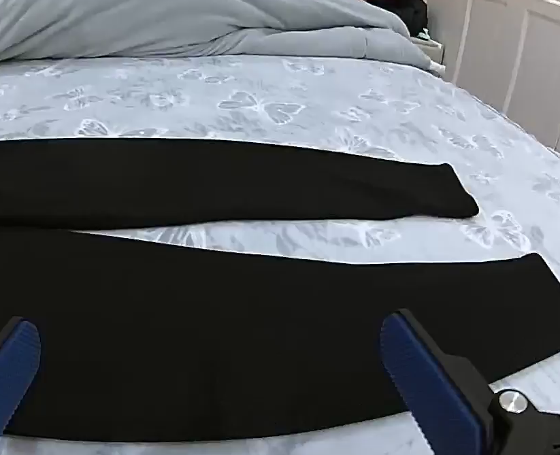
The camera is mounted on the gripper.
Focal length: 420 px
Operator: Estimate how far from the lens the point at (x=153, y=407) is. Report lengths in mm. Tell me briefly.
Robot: Approximately 226 millimeters.
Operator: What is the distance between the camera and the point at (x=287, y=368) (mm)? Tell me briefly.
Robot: Maybe 268 millimeters.
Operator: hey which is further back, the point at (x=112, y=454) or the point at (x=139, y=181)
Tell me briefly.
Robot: I think the point at (x=139, y=181).
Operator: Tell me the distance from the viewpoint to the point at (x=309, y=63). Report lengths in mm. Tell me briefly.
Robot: The depth is 1000 millimeters.
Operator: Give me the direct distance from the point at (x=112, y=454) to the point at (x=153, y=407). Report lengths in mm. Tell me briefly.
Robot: 39 millimeters or so.
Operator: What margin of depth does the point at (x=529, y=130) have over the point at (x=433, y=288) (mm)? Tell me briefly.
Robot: by 1090 millimeters
